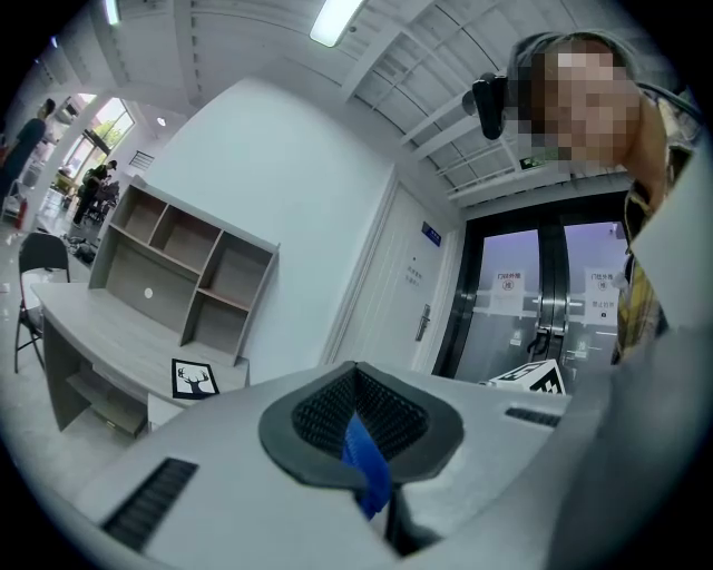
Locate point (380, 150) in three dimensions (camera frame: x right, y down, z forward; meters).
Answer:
(0.205, -1.122, 1.203)

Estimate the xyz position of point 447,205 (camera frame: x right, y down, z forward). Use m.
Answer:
(1.025, -0.876, 1.662)

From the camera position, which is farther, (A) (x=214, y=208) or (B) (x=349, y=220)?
(B) (x=349, y=220)

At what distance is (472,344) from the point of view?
145.4 centimetres

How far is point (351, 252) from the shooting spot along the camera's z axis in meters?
1.08

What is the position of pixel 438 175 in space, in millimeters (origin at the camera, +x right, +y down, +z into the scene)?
(925, -1216, 1596)

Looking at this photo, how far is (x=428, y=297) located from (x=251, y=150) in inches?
70.07

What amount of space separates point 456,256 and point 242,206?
199.0 centimetres

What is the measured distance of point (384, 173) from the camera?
1220mm

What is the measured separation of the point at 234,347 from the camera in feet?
2.40

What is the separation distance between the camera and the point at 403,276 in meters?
1.36

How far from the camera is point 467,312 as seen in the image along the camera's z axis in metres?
1.62

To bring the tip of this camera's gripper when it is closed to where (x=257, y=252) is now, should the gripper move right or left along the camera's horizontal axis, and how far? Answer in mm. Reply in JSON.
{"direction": "left", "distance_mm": 522}

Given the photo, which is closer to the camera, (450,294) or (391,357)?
(391,357)

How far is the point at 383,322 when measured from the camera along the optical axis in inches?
49.76

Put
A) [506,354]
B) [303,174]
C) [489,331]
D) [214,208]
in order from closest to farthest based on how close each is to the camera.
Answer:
[214,208] → [303,174] → [506,354] → [489,331]

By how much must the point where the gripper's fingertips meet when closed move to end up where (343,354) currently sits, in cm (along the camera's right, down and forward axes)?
(-9.4, 44.0, 99.2)

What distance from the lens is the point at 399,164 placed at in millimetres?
1303

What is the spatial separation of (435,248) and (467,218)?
34.81 inches

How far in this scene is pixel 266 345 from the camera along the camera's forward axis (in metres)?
0.83

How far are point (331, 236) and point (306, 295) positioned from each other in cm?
38.9

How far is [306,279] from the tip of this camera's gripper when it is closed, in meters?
0.89

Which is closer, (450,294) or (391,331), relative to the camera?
(391,331)

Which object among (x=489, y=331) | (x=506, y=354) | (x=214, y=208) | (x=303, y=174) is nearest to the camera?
(x=214, y=208)

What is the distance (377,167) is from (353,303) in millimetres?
1075

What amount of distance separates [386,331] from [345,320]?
39.2cm

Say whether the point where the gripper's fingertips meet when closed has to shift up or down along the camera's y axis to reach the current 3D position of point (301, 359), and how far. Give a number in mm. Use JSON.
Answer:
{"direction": "down", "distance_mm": 399}
